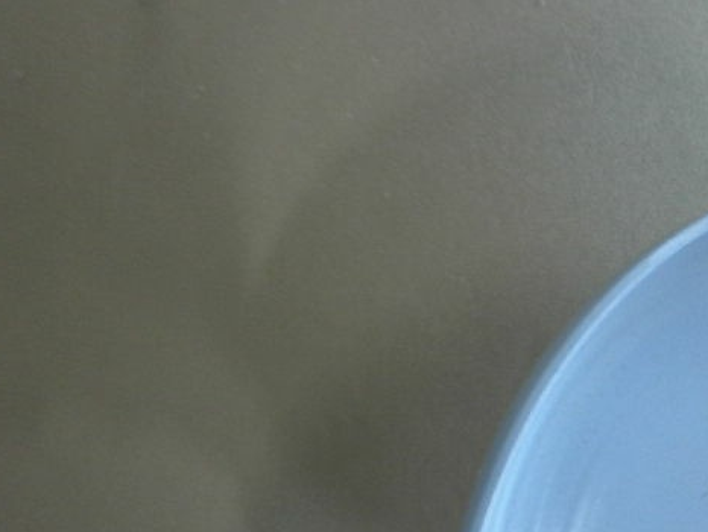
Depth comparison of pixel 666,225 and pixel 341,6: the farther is pixel 666,225.
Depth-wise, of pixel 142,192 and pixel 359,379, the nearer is pixel 142,192.
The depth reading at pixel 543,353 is 0.211 m.
